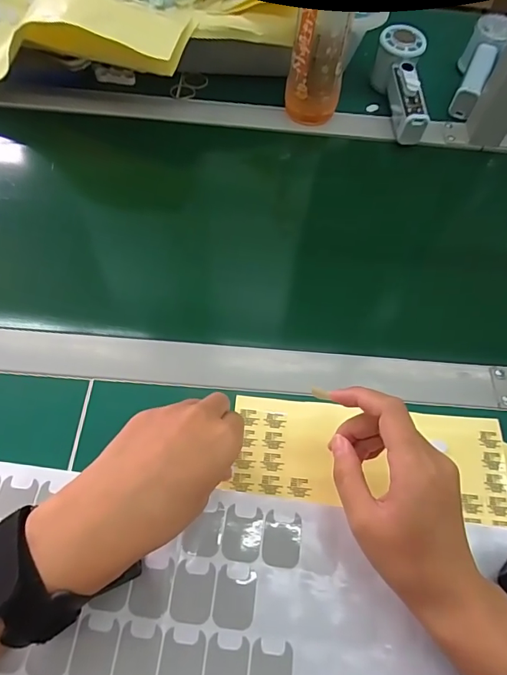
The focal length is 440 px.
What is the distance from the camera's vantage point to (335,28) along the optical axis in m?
0.448

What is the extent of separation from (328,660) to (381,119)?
0.557 m

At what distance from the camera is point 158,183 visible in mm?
1112

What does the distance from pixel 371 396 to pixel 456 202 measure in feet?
2.197

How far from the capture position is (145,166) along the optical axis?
1078 mm

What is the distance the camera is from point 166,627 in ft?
0.870

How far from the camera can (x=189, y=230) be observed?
121.1 cm

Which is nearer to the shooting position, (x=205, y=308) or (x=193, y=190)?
(x=193, y=190)

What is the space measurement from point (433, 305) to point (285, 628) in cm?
71.1

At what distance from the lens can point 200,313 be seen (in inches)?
52.66

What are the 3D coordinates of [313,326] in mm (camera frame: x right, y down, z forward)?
(156, -30, 1125)

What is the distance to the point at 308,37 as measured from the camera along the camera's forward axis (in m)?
0.459

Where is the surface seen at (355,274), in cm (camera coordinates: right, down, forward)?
(23.3, -14.4, 99.9)

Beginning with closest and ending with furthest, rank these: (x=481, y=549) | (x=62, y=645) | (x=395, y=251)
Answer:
(x=62, y=645), (x=481, y=549), (x=395, y=251)

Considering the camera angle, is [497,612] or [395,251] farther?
[395,251]

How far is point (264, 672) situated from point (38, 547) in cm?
15.7

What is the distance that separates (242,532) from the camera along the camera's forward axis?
0.293m

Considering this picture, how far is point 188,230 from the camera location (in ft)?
3.969

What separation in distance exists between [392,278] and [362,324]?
127 mm

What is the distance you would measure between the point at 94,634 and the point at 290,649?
0.120 m

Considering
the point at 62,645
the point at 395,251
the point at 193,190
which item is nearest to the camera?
the point at 62,645

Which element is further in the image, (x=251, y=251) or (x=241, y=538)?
(x=251, y=251)

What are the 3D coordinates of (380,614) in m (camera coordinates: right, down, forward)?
(0.082, 0.179, 0.282)
